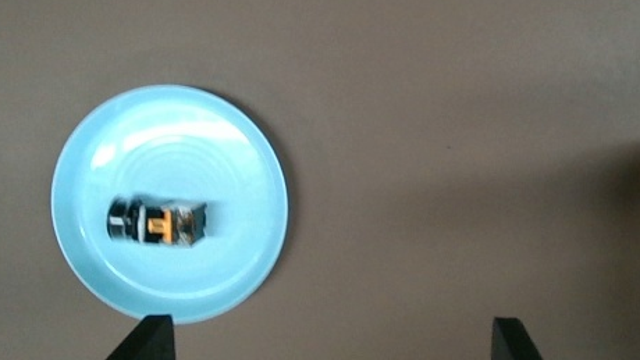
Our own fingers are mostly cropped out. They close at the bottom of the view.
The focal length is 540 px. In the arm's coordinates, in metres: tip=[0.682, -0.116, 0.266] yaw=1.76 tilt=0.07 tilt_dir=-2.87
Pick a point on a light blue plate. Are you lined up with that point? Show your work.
Light blue plate: pixel (176, 143)
Where the gripper would land: (357, 213)
Error right in the picture ≈ -0.143 m
Error up in the picture ≈ 0.059 m
Picture right, in the arm's axes = (cos(yaw), sin(yaw)) = (cos(1.76), sin(1.76)) = (-0.188, 0.982)
Picture up, in the arm's axes = (-sin(yaw), cos(yaw)) = (-0.982, -0.188)
Move = error right × picture right + error up × picture up = -0.143 × (-0.188, 0.982) + 0.059 × (-0.982, -0.188) = (-0.031, -0.152) m
Target = tip + move = (0.682, -0.116) + (-0.031, -0.152) = (0.651, -0.268) m
Length of the move = √((-0.031)² + (-0.152)²) = 0.155 m
Lined up (within 0.02 m)? 0.155 ≥ 0.02, so no
